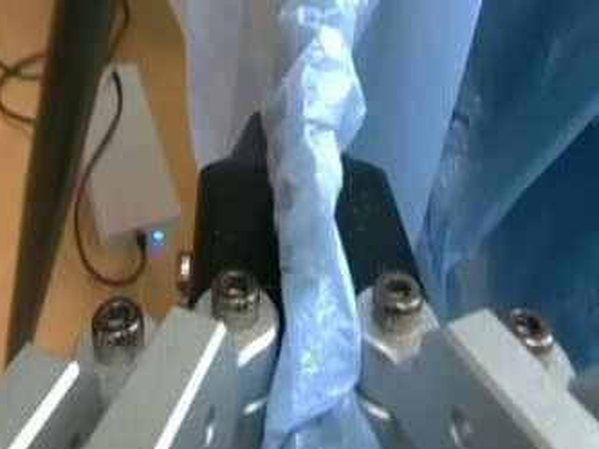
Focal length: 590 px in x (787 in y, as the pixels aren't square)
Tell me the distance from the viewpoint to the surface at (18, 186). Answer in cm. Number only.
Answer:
89.1
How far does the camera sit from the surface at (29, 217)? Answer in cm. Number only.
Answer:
52.6
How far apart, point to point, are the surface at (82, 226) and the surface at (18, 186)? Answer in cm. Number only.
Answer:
11.2
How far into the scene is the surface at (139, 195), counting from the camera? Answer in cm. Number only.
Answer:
93.8
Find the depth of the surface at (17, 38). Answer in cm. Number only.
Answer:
99.2
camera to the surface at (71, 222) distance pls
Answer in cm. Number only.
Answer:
90.3
